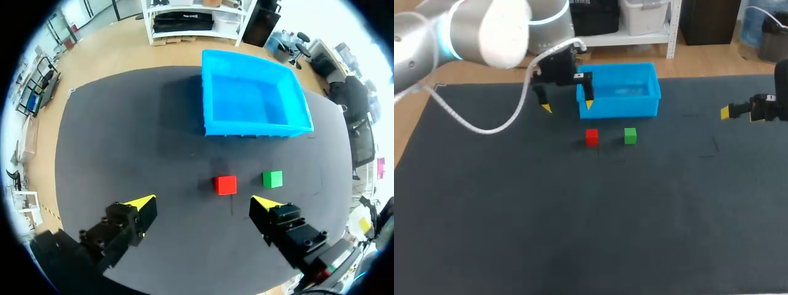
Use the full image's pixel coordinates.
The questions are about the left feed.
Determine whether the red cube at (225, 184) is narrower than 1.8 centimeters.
No.

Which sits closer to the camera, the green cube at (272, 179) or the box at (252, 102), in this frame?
The green cube.

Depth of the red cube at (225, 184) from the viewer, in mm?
200 millimeters.

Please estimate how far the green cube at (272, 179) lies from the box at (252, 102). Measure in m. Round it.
0.17 meters.

